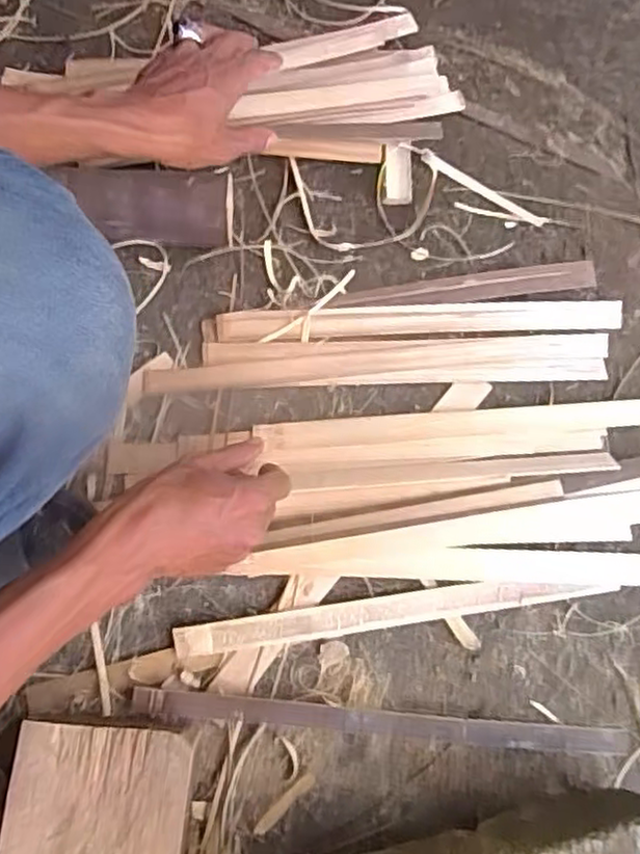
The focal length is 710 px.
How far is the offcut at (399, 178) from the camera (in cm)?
65.3
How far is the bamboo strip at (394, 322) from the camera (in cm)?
61.8
